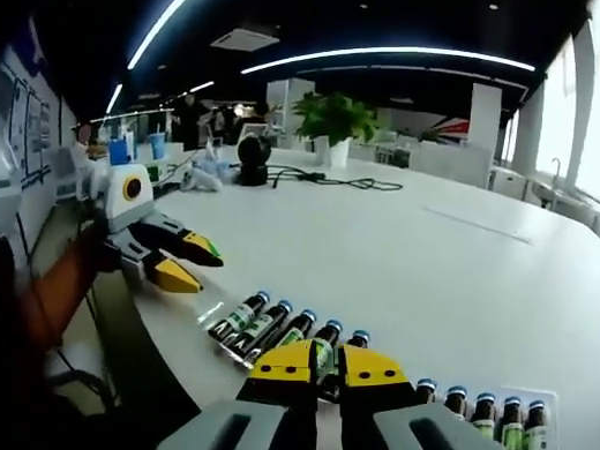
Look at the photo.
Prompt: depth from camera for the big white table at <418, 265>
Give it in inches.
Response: 11.9 inches.

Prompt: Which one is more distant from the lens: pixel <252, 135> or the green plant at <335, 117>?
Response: The green plant at <335, 117>.

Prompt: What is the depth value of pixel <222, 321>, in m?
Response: 0.187 metres.

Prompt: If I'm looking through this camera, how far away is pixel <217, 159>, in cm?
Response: 77.1 centimetres.

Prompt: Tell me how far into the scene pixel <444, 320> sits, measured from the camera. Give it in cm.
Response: 20.2 centimetres.

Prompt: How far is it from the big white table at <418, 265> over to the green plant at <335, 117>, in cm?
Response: 72.5 centimetres.

